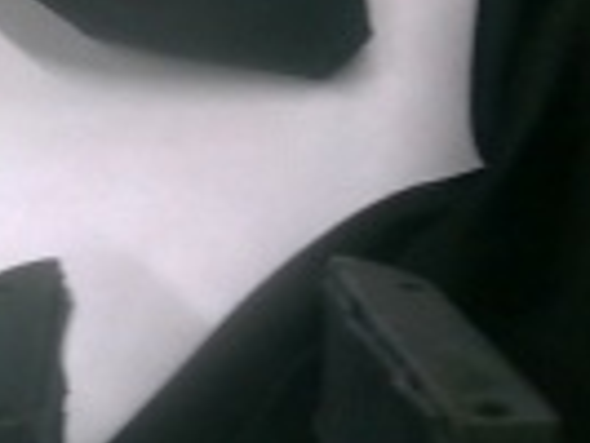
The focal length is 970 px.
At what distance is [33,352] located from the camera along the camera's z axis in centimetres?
8.0

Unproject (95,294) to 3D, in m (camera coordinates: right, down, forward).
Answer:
(-0.026, 0.010, 0.124)

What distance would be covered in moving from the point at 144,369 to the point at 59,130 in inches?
1.60

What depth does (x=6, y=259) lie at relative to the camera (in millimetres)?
126

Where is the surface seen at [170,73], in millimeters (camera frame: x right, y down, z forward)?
(-18, -21, 140)

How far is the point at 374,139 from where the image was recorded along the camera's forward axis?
0.449 ft

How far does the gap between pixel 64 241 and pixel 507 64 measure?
62 millimetres

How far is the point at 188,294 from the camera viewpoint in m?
0.125

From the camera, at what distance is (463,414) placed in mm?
73

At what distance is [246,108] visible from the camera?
137 mm

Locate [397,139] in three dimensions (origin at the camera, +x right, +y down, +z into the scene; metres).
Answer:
(0.013, -0.011, 0.132)

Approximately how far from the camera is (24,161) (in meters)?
0.133

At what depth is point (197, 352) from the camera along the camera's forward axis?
0.104 metres

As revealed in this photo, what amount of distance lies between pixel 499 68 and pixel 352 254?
0.035 meters

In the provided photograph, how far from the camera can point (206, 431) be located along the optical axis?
0.310 ft

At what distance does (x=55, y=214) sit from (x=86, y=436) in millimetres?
42
